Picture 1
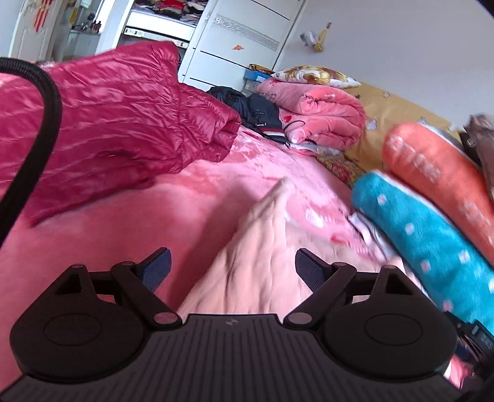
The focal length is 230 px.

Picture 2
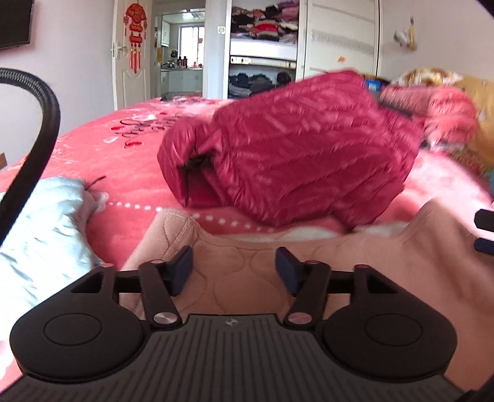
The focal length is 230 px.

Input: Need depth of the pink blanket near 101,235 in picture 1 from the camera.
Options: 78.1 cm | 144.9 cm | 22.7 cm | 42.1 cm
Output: 22.7 cm
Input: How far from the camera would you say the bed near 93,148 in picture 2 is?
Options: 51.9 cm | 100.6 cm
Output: 51.9 cm
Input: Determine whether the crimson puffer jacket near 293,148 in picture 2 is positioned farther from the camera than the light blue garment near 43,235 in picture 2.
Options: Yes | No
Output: Yes
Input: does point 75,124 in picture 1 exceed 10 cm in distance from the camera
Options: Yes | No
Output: Yes
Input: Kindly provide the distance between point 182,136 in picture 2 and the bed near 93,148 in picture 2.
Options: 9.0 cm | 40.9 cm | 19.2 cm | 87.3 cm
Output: 40.9 cm
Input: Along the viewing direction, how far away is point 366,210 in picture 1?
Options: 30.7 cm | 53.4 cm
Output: 53.4 cm
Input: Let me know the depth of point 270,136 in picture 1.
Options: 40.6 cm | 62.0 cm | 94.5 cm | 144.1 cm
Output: 94.5 cm
